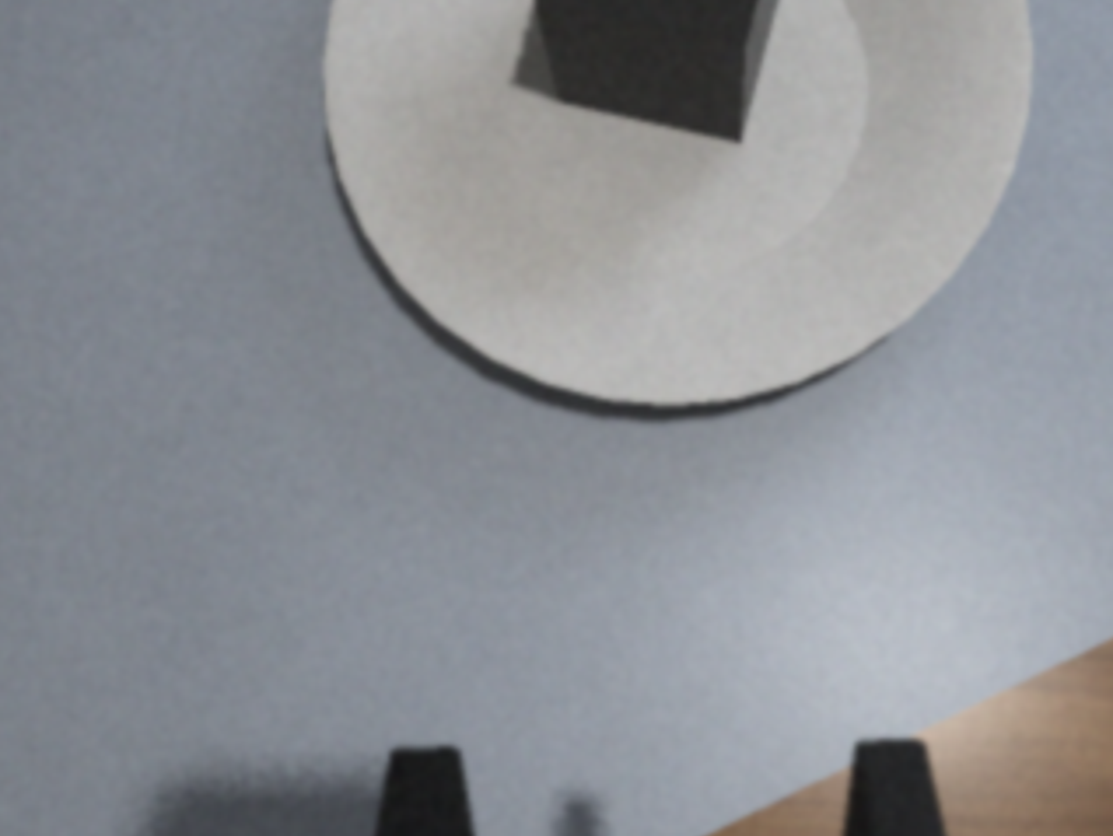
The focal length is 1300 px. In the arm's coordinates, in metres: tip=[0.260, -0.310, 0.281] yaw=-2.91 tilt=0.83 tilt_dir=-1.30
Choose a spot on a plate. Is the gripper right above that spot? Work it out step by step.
Plate: at (652, 208)
Going straight down, the gripper lands at: (692, 745)
Error right in the image ~ -0.007 m
Error up in the image ~ 0.152 m
Image right, in the arm's axes = (cos(yaw), sin(yaw)) = (cos(-2.91), sin(-2.91)) = (-0.973, -0.230)
Image up, in the arm's axes = (-sin(yaw), cos(yaw)) = (0.230, -0.973)
Move = error right * image right + error up * image up = -0.007 * (-0.973, -0.230) + 0.152 * (0.230, -0.973) = (0.042, -0.146) m
Target = tip + move = (0.260, -0.310) + (0.042, -0.146) = (0.302, -0.456) m
Length of the move = sqrt(0.042**2 + (-0.146)**2) = 0.152 m
Lined up (within 0.02 m)? 0.152 >= 0.02, so no
